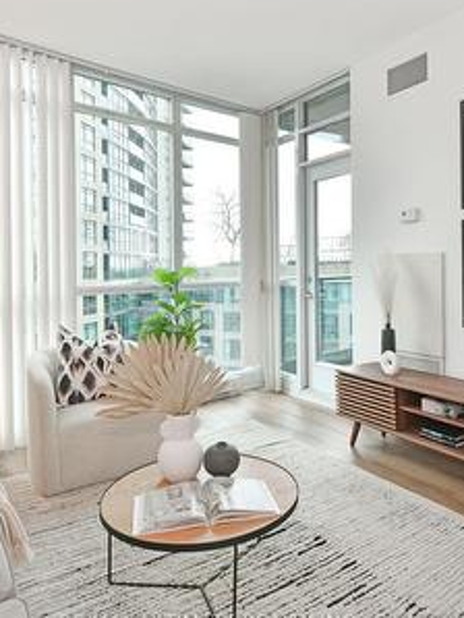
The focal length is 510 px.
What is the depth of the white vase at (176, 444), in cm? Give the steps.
Endpoints: (180, 414), (180, 482)
Actual size ≈ 26.5 cm
Size in the image = 482 - 414 = 68 px
Distance from the camera = focal length × actual size / size in the image = 510 × 26.5 / 68 = 198.8 cm
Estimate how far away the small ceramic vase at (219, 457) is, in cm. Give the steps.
Endpoints: (202, 459), (240, 459)
Actual size ≈ 15.2 cm
Size in the image = 240 - 202 = 38 px
Distance from the camera = focal length × actual size / size in the image = 510 × 15.2 / 38 = 204.0 cm
